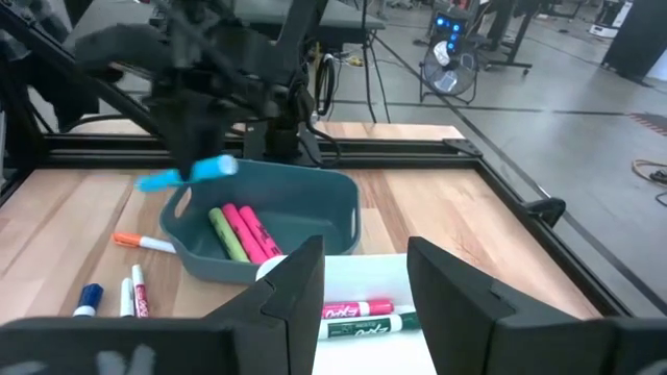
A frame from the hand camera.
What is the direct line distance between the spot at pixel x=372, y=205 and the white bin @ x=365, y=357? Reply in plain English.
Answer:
distance from the spot at pixel x=372, y=205 to the white bin @ x=365, y=357 is roughly 241 millimeters
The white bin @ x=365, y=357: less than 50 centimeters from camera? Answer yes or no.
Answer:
Yes.
